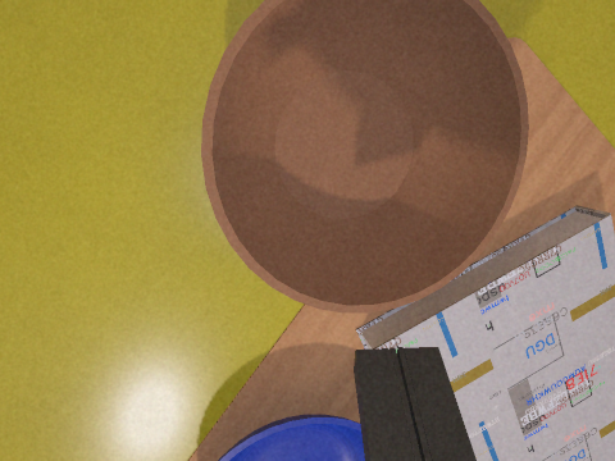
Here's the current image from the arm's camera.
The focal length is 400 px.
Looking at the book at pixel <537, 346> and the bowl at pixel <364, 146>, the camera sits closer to the bowl.
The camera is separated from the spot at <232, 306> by 16.7 cm.
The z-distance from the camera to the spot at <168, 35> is 13.7 cm.
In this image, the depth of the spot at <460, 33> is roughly 12.9 cm.
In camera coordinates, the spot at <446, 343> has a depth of 17.3 cm.
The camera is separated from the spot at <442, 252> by 14.9 cm.
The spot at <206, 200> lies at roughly 15.4 cm from the camera.
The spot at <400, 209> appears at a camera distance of 16.3 cm.
